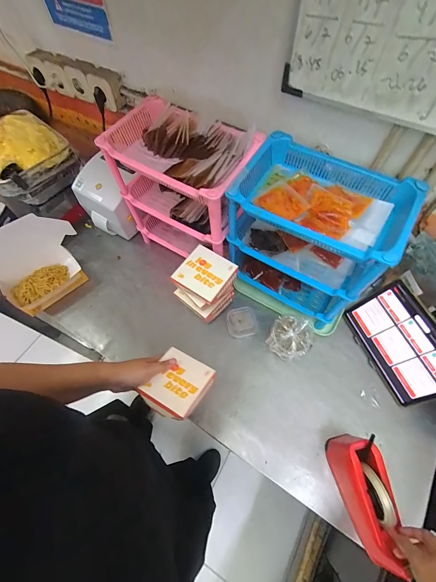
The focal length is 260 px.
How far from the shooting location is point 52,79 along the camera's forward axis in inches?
30.85

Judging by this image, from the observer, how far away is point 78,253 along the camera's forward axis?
84.6 cm

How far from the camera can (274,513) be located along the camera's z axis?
1.111m

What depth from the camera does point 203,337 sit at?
0.696m

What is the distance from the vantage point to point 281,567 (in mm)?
1037

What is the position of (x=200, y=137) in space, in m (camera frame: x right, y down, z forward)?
(-0.037, -0.323, 0.550)

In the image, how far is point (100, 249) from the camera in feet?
2.844

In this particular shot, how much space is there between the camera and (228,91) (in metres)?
0.794

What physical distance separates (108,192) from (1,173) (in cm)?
28.3

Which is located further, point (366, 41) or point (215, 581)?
point (215, 581)

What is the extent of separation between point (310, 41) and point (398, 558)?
86.9cm

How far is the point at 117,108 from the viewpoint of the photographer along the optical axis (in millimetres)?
765

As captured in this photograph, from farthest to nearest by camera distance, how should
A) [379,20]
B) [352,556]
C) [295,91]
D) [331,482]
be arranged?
[352,556] → [331,482] → [295,91] → [379,20]

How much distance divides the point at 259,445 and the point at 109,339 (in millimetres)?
458

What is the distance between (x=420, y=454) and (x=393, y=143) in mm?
643

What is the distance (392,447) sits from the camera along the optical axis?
0.574 meters

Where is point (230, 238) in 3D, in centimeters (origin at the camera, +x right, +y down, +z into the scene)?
(2.8, -11.8, 58.9)

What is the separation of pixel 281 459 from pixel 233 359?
0.785 feet

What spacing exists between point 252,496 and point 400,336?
0.997m

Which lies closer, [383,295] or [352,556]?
[383,295]

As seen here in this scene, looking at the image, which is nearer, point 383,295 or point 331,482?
point 331,482

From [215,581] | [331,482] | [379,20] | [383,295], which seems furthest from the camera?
[215,581]

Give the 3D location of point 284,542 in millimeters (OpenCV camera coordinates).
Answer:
(272, 1029, 1070)
